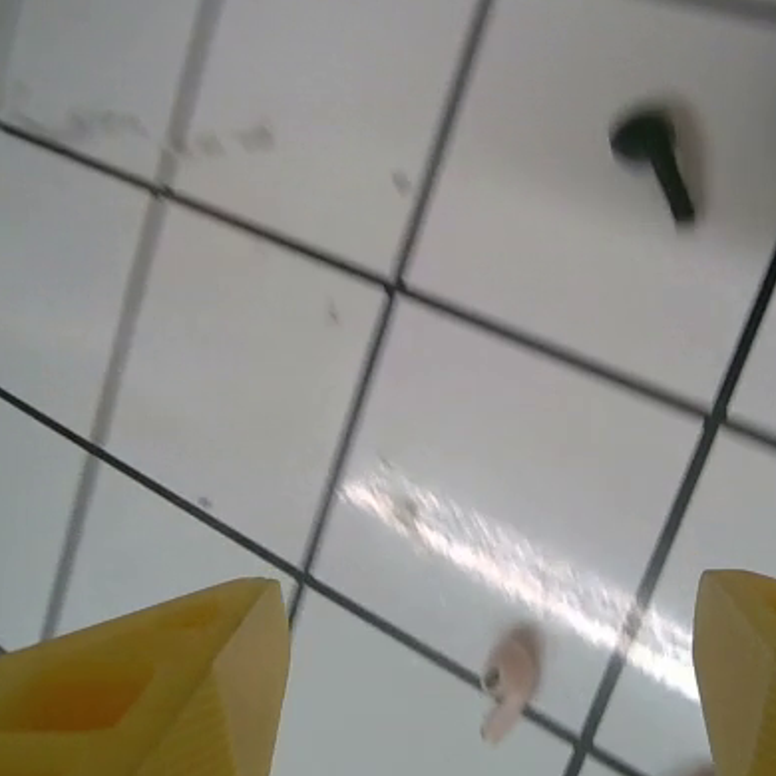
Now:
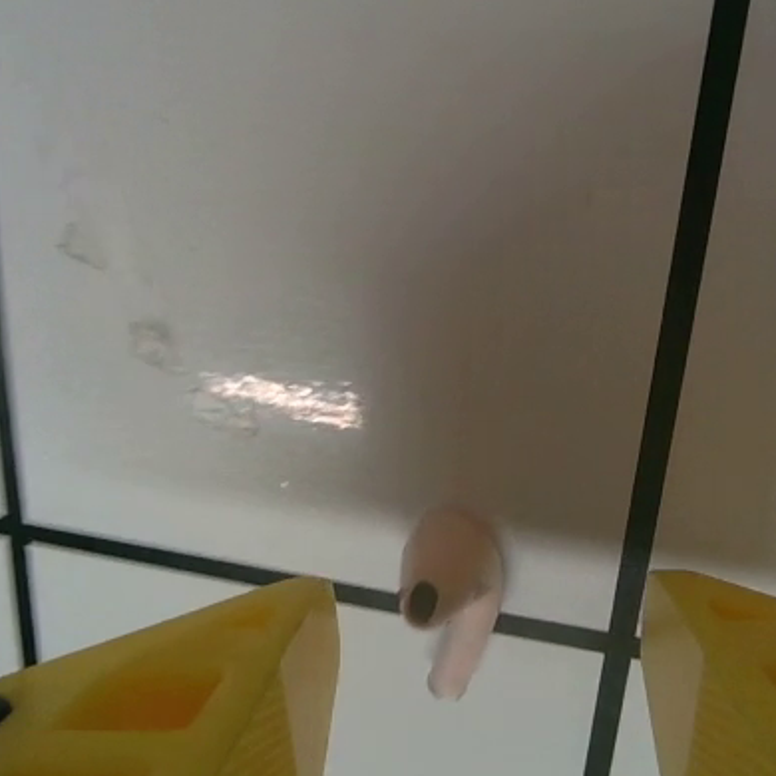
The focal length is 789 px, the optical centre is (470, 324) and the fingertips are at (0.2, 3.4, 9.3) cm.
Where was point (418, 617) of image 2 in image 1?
[488, 685]
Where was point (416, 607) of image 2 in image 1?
[489, 680]
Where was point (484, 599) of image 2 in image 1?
[522, 693]
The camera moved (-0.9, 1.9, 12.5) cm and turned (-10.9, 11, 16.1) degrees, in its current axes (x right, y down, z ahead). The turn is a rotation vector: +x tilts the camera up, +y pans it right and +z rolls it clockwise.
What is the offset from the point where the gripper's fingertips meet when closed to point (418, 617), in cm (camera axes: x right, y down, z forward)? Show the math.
Same point in image 1: (488, 685)
Lens distortion: small
Without the rotation = (488, 685) rotated by (10.9, -11, -16.1) degrees = (414, 521)
Shift in y = 521 - 617 = -96 px
Pixels from centre = 521 - 324 = 197 px
Depth = (focal length * move down - pixels from centre * move ahead) / shift = (789 * 1.9 - 197 * 12.5) / (-96) = (1499.1 - 2462.5) / (-96) = -963.4 / (-96) = 10.0 cm
Right of the camera = (x - centre x) * depth / focal length = (418 - 470) * 10.0 / 789 = -0.7 cm
Down from the camera = (y - centre y) * depth / focal length = (617 - 324) * 10.0 / 789 = 3.7 cm
From the fingertips = (right, down, depth) - fingertips = (-0.7, 3.7, 10.0) - (0.2, 3.4, 9.3) = (-0.9, 0.3, 0.7) cm
If I closed now, would that point be between the fingertips? yes
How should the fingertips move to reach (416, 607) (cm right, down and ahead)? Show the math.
Same point in image 1: (489, 680)
Lens distortion: small
Without the rotation = (489, 680) rotated by (10.9, -11, -16.1) degrees = (414, 517)
Shift in y = 517 - 607 = -90 px
Pixels from centre = 517 - 324 = 193 px
Depth = (focal length * move down - pixels from centre * move ahead) / shift = (789 * 1.9 - 193 * 12.5) / (-90) = (1499.1 - 2412.5) / (-90) = -913.4 / (-90) = 10.1 cm
Right of the camera = (x - centre x) * depth / focal length = (416 - 470) * 10.1 / 789 = -0.7 cm
Down from the camera = (y - centre y) * depth / focal length = (607 - 324) * 10.1 / 789 = 3.6 cm
From the fingertips = (right, down, depth) - fingertips = (-0.7, 3.6, 10.1) - (0.2, 3.4, 9.3) = (-0.9, 0.2, 0.8) cm
If I closed now, would that point be between the fingertips? maybe
